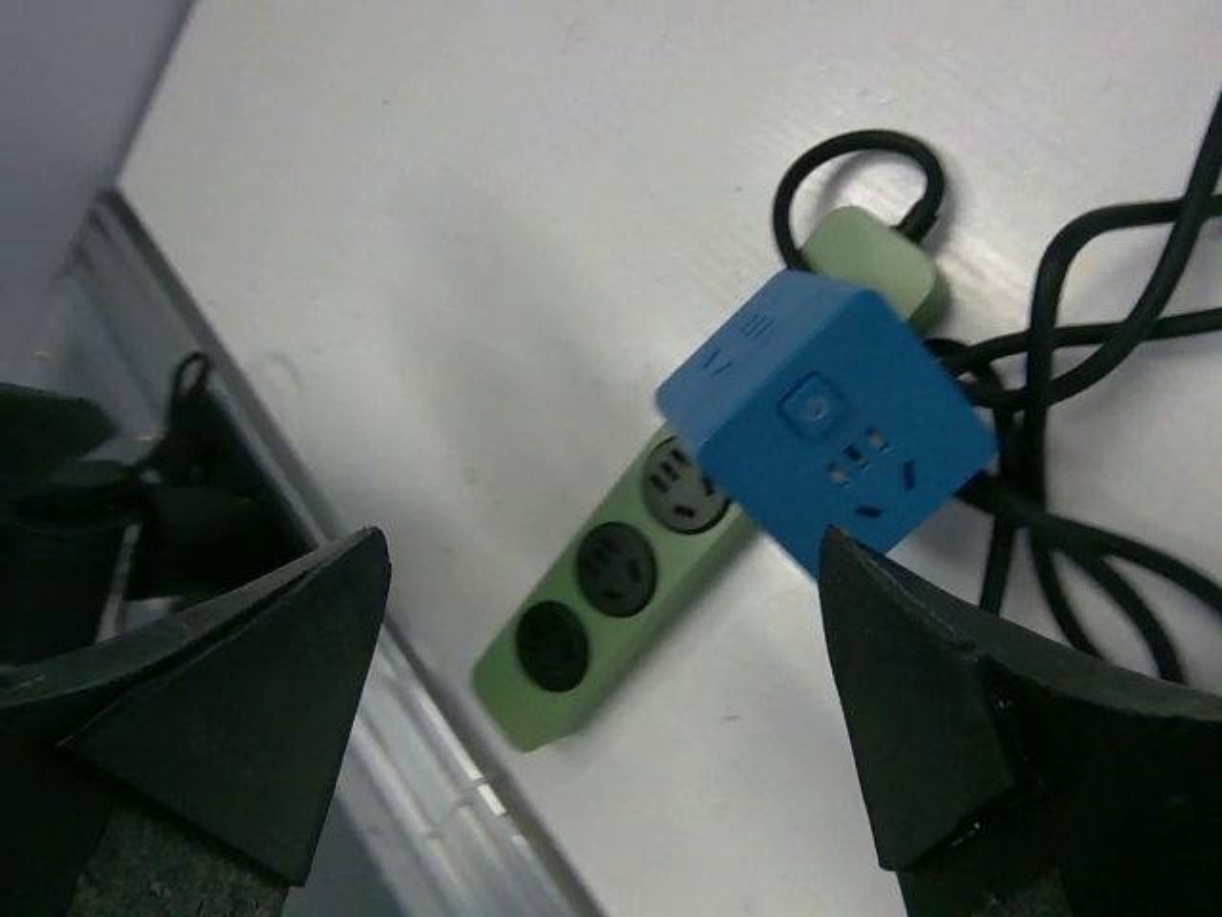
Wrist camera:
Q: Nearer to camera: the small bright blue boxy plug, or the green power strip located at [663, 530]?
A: the small bright blue boxy plug
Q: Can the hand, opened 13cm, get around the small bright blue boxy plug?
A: yes
